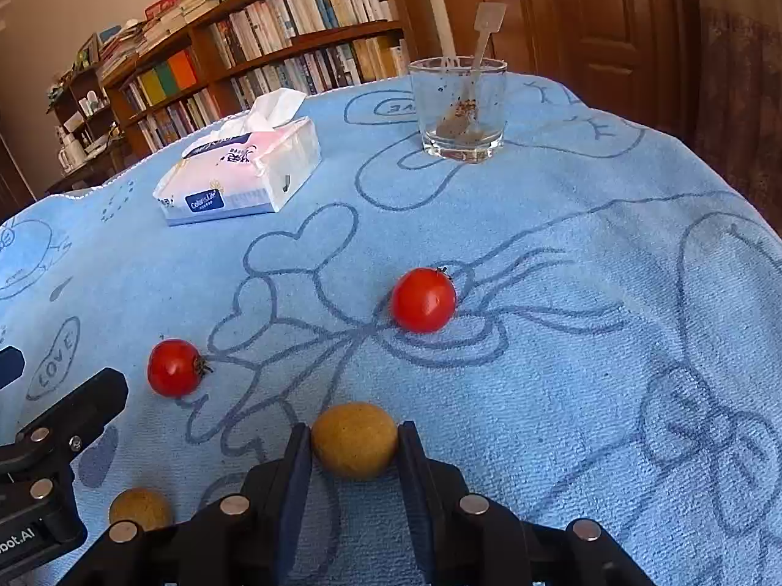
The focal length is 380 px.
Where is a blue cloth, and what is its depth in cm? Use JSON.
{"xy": [637, 363], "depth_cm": 12.1}
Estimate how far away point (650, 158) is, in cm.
18.3
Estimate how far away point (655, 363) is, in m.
0.116
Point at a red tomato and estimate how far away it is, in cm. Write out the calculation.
Pixel: (423, 296)
Edge pixels: (391, 300), (456, 300)
Apparent size = 456 - 391 = 65 px
Actual size ~ 2.7 cm
Distance = focal length * actual size / apparent size = 380 * 2.7 / 65 = 15.8 cm
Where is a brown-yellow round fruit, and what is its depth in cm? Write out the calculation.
Pixel: (355, 437)
Edge pixels: (312, 441), (397, 441)
Apparent size = 397 - 312 = 85 px
Actual size ~ 2.7 cm
Distance = focal length * actual size / apparent size = 380 * 2.7 / 85 = 12.1 cm
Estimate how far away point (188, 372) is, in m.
0.165
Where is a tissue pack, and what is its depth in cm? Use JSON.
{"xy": [250, 172], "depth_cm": 23.9}
